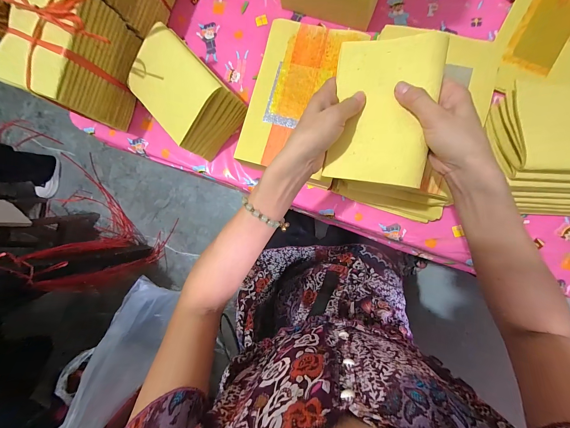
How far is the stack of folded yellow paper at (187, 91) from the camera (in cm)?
41.6
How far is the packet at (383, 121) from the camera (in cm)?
27.5
